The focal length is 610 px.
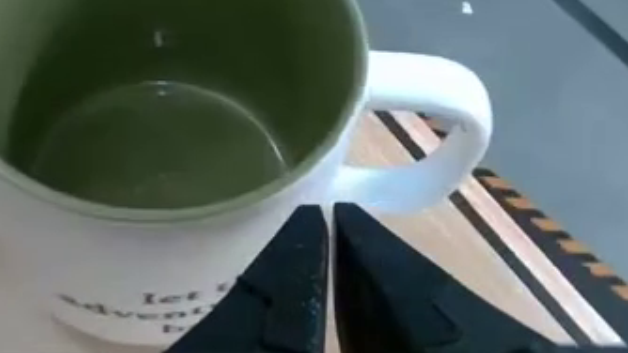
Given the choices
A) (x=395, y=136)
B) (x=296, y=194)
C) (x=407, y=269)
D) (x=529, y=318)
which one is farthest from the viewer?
(x=395, y=136)

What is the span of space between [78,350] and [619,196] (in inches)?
55.74

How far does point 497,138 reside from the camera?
1403 mm

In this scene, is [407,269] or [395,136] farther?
[395,136]

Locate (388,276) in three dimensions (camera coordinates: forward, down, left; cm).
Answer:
(7.9, 1.2, -0.9)

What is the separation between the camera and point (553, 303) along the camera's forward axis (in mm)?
230

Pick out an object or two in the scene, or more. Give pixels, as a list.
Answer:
- olive-green-lined white mug (151,143)

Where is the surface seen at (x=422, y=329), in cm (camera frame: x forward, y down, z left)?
(6.6, 1.6, -1.1)

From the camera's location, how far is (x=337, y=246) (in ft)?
0.300

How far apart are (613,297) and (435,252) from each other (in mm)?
1206

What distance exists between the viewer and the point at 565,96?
1.512m

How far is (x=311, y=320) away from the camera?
0.220ft

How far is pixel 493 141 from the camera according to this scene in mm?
1399

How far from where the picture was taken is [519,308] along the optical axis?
0.675ft

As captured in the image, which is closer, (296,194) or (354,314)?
(354,314)

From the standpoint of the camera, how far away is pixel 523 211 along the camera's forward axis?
52.14 inches

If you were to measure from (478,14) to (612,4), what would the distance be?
419 millimetres

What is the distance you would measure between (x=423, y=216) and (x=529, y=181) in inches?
48.11
